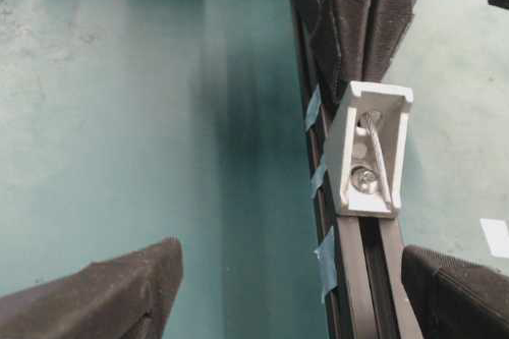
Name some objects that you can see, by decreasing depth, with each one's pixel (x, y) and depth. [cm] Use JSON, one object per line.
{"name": "white tape piece", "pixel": [313, 109], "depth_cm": 22.2}
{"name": "white tape piece", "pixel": [317, 179], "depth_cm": 20.9}
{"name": "white metal bracket", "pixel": [364, 146], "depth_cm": 19.6}
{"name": "white tape piece", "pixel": [325, 252], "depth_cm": 19.3}
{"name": "metal screw", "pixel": [363, 179], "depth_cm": 19.2}

